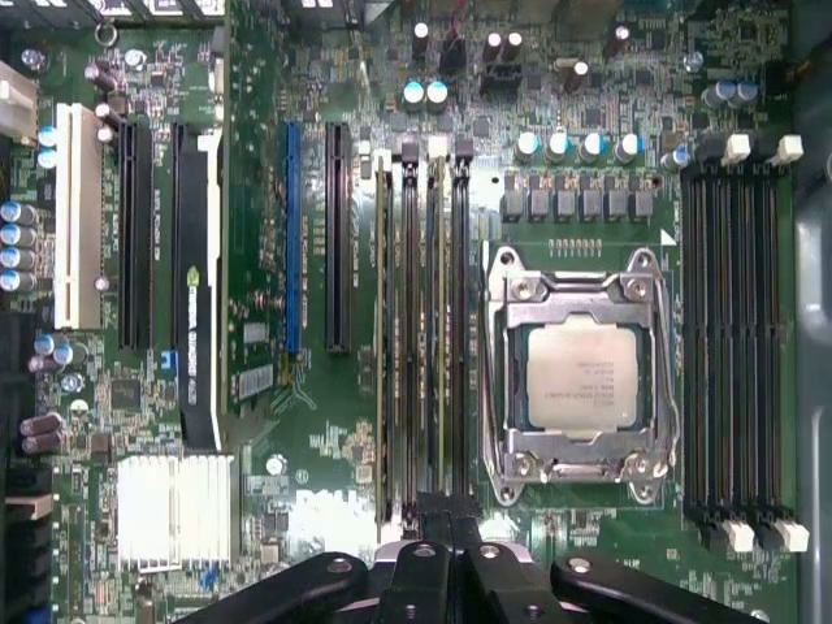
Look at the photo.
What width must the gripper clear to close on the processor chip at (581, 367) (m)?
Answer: 0.043
